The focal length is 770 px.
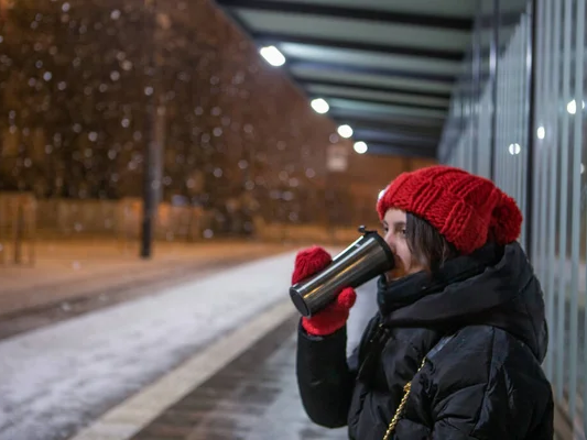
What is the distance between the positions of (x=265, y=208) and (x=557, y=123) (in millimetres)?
29198

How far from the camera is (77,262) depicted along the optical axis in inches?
662

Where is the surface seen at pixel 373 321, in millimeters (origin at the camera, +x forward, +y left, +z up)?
(1987, -209, -264)

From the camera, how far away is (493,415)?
152 centimetres

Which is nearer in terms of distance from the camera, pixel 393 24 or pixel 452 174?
pixel 452 174

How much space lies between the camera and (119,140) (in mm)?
27641

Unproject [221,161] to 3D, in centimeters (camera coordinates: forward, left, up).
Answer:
(2883, 269, 221)

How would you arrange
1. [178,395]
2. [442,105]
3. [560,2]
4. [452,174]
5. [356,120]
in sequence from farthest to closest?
[356,120], [442,105], [178,395], [560,2], [452,174]

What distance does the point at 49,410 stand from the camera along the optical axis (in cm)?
523

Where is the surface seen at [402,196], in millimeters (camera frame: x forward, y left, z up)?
(1764, -251, 55)

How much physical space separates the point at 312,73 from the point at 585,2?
7.60 metres

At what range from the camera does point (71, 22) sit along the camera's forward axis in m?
18.6

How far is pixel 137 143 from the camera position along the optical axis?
2801 cm

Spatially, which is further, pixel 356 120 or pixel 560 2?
pixel 356 120

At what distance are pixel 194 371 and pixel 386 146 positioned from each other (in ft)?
36.6

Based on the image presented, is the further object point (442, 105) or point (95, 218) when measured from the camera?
point (95, 218)

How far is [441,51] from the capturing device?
822cm

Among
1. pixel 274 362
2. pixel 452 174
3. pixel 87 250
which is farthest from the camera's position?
pixel 87 250

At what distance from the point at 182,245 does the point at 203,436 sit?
19.3 metres

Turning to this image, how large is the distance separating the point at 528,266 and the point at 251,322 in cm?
736

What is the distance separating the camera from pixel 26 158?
26.8 m

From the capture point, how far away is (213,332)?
28.1 feet

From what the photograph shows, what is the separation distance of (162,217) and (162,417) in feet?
69.9
